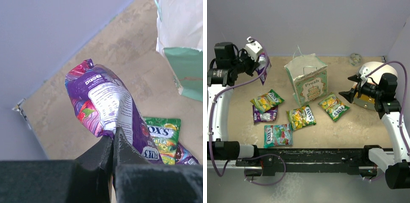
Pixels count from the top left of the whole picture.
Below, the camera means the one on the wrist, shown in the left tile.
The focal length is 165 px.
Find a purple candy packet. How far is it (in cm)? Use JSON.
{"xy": [109, 109], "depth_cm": 13.8}
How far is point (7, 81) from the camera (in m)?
0.527
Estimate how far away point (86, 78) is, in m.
0.156
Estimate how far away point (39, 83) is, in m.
0.601
